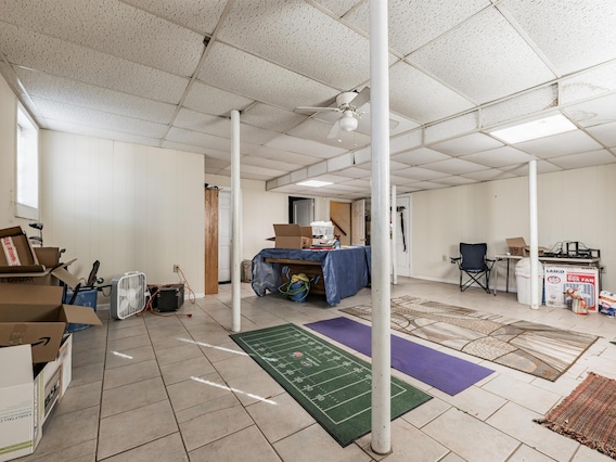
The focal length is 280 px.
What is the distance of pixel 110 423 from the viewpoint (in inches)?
63.2

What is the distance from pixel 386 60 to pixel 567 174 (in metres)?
5.89

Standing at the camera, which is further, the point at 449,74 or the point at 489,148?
the point at 489,148

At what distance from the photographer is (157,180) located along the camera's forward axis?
4596 mm

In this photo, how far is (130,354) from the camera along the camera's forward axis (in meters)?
2.55

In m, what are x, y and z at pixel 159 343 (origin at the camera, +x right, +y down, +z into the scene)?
(-1.53, 1.16, 2.81)

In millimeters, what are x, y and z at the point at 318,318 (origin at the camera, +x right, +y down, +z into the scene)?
(129, 1175, 3753)

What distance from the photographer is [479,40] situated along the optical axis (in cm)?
209

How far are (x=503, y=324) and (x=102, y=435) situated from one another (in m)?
4.19

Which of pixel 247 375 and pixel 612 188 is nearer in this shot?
pixel 247 375

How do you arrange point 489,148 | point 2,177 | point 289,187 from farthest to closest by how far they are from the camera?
point 289,187, point 489,148, point 2,177

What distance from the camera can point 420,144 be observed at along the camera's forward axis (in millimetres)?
3898

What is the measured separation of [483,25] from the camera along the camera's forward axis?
195cm

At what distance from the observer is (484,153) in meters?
4.36

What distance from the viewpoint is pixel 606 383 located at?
2.20m

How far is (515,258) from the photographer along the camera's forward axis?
5573 millimetres

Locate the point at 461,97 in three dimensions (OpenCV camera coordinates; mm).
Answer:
(1595, -1399, 2972)

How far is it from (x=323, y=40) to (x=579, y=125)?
3.18 m

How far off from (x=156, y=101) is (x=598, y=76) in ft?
13.6

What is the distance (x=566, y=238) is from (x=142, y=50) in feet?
23.2

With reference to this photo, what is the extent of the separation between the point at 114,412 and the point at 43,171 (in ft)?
12.4

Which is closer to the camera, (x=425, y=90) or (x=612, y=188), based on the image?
(x=425, y=90)

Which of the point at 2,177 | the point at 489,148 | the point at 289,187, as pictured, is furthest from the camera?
the point at 289,187
